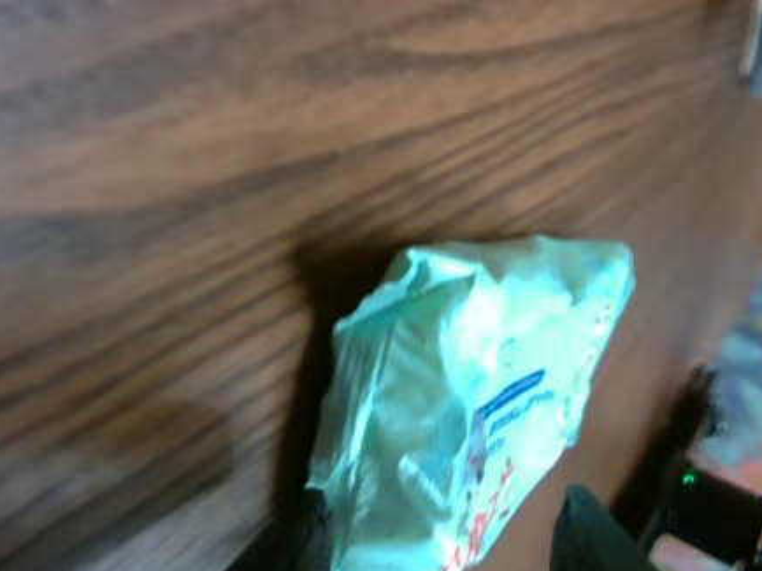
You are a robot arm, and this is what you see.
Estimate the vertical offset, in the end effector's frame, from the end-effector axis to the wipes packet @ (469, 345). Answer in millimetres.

Looks like 23 mm up.

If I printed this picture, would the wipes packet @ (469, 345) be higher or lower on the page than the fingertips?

In the picture, the wipes packet @ (469, 345) appears higher than the fingertips.

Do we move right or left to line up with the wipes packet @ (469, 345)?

Hmm, right.

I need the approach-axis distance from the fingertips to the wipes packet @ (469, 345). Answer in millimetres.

It's 18 mm.

